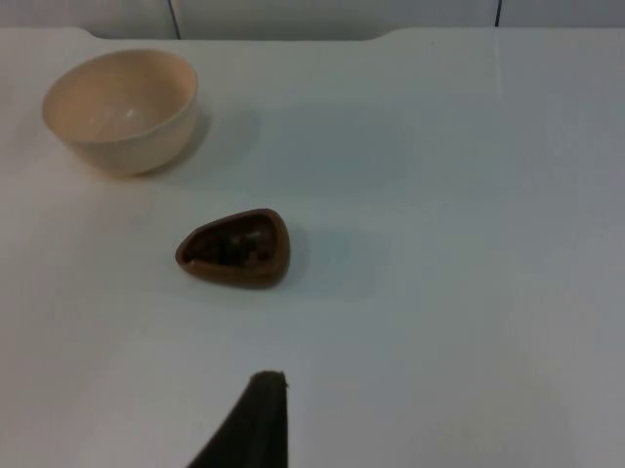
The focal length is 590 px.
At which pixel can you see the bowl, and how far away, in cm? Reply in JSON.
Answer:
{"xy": [122, 107], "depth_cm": 62.6}

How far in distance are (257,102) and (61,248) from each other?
0.257 metres

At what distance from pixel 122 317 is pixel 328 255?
17.4 centimetres

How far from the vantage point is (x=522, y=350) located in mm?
430

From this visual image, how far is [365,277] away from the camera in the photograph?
485 mm

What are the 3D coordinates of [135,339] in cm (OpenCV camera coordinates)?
(-13.6, 6.9, 46.3)

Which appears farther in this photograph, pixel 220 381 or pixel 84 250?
pixel 84 250

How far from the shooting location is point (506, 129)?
589mm

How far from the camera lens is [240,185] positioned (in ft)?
1.861

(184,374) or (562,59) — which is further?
(562,59)

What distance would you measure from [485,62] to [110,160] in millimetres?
414

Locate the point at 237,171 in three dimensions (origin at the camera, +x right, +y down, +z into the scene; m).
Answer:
(-0.072, -0.078, 0.581)

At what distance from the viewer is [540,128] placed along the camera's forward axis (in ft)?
1.923

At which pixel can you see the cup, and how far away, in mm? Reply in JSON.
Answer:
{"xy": [234, 249], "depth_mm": 498}

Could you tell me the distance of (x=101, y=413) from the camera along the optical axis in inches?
16.73

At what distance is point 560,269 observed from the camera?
1.556 feet

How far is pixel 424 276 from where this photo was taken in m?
0.480

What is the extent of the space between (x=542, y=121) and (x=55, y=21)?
61.6 centimetres

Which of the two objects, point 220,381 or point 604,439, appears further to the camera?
point 220,381
